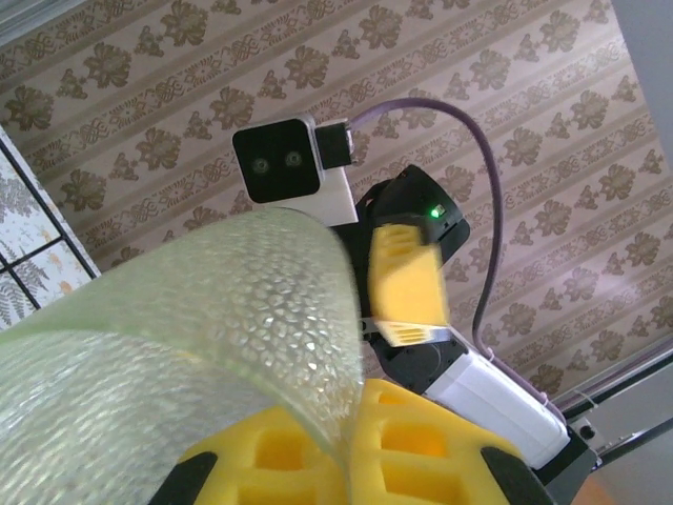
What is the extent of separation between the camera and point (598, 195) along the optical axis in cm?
73.8

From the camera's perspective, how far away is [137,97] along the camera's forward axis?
0.632 m

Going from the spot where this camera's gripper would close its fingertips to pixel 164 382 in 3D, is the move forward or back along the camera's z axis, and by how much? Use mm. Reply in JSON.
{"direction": "forward", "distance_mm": 23}

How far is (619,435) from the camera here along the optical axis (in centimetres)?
75.9

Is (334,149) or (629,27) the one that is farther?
(629,27)

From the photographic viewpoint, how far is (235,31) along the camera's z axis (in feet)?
2.067

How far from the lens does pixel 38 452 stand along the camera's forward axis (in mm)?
94

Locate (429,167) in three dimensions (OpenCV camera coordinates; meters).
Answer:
(0.152, -0.145, 0.698)

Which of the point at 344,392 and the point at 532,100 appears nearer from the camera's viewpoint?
the point at 344,392

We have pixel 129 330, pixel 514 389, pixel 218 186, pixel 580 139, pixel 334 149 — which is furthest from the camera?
pixel 580 139

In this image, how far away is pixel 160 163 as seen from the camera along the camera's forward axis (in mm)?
652

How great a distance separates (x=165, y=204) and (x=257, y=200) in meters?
0.501

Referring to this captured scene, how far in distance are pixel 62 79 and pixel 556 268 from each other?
2.907 ft

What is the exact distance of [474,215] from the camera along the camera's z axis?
0.721 m

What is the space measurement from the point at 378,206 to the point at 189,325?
0.230 meters

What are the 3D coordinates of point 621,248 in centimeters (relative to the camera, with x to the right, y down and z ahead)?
(53.0, -0.8, 76.2)

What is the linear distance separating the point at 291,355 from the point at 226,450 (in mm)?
18

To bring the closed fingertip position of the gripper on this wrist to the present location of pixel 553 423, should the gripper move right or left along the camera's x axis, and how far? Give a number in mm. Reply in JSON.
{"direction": "right", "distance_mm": 204}

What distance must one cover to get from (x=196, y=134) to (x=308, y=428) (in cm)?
65.9

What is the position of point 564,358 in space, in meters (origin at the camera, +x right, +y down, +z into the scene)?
(0.435, 0.204, 0.789)

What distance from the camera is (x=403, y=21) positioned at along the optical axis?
2.142 ft

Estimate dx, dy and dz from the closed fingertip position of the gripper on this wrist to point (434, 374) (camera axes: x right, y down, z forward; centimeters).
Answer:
(7.5, 6.3, 23.6)

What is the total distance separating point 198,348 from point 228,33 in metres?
0.686

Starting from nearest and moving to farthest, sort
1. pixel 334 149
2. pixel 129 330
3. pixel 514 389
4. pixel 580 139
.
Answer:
pixel 129 330
pixel 334 149
pixel 514 389
pixel 580 139

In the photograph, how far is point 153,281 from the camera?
7.6 cm

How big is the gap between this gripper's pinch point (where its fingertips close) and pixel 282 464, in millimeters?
26
